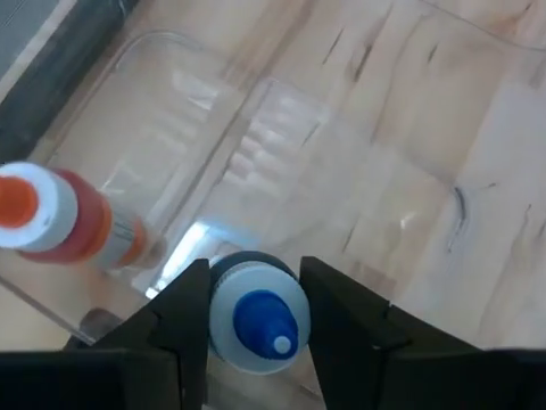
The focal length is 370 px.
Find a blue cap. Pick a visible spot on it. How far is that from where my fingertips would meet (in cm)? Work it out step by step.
Where the fingertips would meet: pixel (259, 273), depth ≈ 11.0 cm
Blue cap: pixel (264, 322), depth ≈ 7.9 cm
Forward = object depth − fingertip depth = 7.9 − 11.0 = -3.1 cm
Right of the fingertips ≈ -0.2 cm
Down from the fingertips ≈ 0.5 cm
Straight-line distance = √(forward² + right² + down²) = √((-3.1)² + (-0.2)² + 0.5²) = 3.1 cm
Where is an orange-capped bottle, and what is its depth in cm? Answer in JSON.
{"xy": [44, 214], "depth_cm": 10.8}
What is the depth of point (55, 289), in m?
0.200
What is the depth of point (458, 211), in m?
0.209
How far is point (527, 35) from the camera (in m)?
0.232
